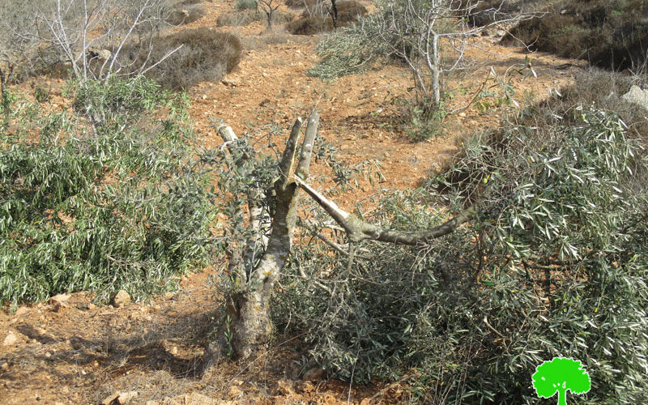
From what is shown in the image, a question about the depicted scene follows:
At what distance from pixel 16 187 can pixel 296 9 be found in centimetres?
1912

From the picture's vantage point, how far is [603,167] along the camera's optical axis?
277cm

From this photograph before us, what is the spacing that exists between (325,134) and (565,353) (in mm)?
6399

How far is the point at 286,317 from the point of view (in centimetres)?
368

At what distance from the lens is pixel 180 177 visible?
10.9 feet

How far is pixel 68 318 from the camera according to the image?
4730 millimetres

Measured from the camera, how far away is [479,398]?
2939mm

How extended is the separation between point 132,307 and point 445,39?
31.6 feet

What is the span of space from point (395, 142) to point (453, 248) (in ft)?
17.3

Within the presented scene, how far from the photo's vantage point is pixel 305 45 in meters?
14.1

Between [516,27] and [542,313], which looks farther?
[516,27]

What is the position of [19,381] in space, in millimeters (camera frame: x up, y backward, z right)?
(-1244, -3709, -2114)

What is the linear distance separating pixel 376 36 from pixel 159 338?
711 centimetres

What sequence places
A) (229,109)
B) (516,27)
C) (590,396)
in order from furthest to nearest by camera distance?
(516,27) > (229,109) > (590,396)

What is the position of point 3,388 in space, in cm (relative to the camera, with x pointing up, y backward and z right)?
(-126, -362, -217)

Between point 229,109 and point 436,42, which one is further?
point 229,109

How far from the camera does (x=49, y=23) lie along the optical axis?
6539 millimetres

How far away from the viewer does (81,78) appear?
576cm

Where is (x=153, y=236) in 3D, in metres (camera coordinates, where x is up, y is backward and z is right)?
(-0.33, -5.23, -1.67)

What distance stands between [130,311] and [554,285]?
3.60 metres

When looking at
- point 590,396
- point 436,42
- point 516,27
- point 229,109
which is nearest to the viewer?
point 590,396

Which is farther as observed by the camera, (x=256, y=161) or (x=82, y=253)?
(x=82, y=253)

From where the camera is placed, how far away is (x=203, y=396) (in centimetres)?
315
